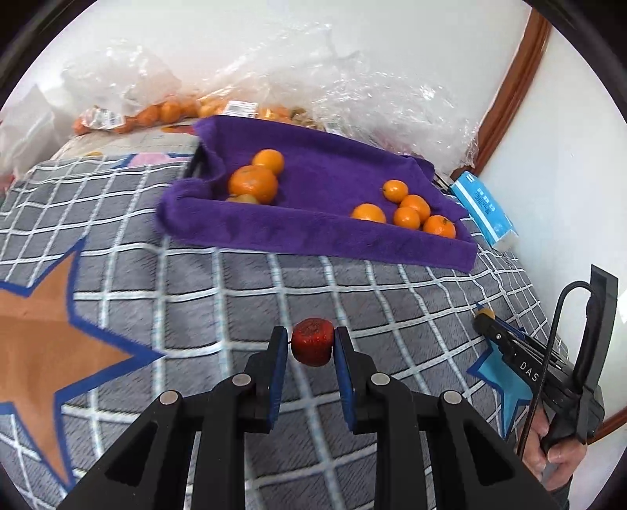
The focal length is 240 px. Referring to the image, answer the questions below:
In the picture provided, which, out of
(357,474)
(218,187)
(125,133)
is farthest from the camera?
(125,133)

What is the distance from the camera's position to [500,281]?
10.73 inches

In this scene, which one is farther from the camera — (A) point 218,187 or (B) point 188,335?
(A) point 218,187

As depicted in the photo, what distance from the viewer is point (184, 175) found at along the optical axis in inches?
6.30

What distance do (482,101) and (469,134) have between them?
0.18 metres

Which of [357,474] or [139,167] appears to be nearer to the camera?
[357,474]

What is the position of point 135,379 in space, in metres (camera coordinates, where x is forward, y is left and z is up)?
(0.094, 0.092, -0.056)

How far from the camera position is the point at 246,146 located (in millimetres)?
267

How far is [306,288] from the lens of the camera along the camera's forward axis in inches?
6.81

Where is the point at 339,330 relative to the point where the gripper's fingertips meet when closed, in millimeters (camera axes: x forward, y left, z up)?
(-17, -15, 7)

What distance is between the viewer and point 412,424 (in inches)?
2.12

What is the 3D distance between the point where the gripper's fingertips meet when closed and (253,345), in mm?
33

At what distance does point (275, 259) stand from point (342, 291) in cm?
5.6

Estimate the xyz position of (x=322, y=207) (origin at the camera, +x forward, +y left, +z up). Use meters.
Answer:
(0.237, -0.013, 0.066)

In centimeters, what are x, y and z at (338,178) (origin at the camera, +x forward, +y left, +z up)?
(29.0, -3.8, 12.0)

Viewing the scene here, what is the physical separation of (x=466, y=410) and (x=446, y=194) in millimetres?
444

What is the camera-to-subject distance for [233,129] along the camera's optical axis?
0.26 m

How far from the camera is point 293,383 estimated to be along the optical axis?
124 millimetres

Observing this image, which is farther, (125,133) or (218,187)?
(125,133)

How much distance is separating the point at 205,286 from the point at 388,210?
0.736 feet

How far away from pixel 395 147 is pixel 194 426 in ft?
1.54

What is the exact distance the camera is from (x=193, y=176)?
0.18m

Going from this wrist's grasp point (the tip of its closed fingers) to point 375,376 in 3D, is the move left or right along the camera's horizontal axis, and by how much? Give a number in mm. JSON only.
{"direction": "right", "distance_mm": 24}

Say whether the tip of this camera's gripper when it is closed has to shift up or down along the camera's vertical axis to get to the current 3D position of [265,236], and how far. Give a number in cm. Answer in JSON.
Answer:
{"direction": "up", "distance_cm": 6.1}

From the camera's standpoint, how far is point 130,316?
114 millimetres

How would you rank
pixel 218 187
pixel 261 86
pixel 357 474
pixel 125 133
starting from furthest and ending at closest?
pixel 261 86, pixel 125 133, pixel 218 187, pixel 357 474

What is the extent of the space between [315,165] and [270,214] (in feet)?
0.56
